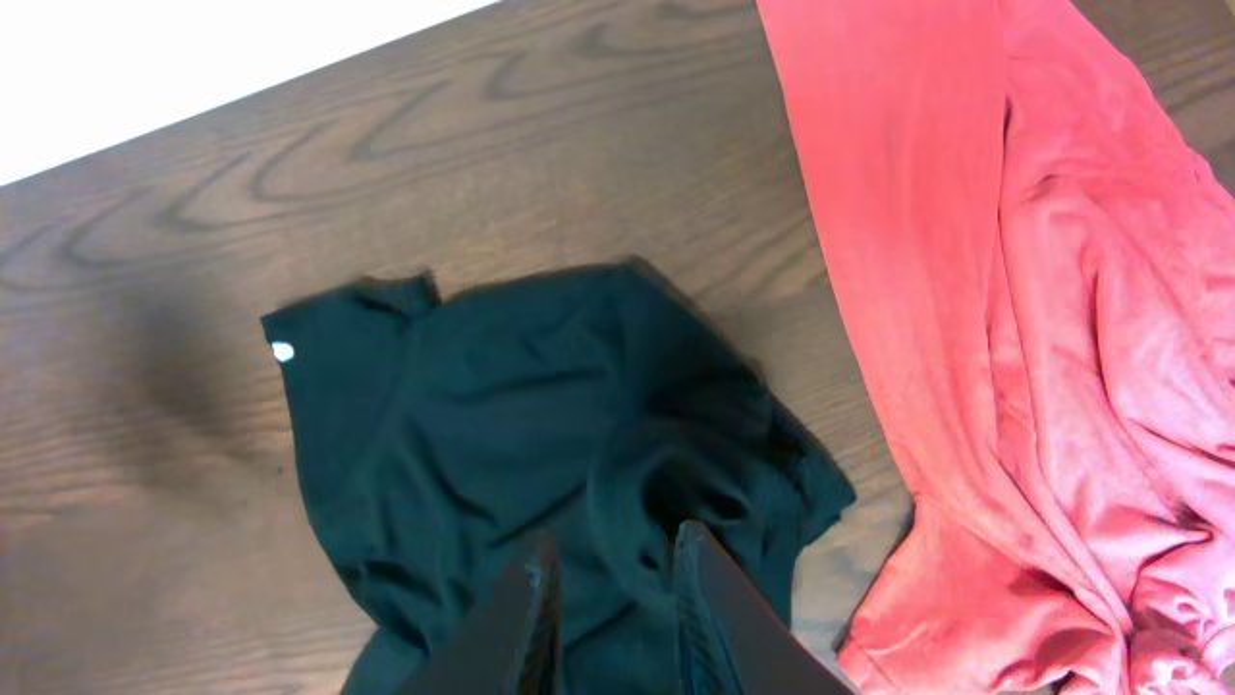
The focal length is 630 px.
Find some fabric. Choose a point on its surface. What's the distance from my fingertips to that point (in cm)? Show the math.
Where the fingertips would meet: at (610, 574), depth ≈ 9.5 cm
Fabric: at (521, 412), depth ≈ 48.5 cm
Ahead = object depth − fingertip depth = 48.5 − 9.5 = 39.0 cm
Right of the fingertips ≈ -6.9 cm
Down from the fingertips ≈ 1.8 cm
Straight-line distance = √(ahead² + right² + down²) = √(39.0² + (-6.9)² + 1.8²) = 39.6 cm
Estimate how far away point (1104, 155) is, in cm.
43.8
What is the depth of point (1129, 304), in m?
0.401
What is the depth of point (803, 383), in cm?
45.3
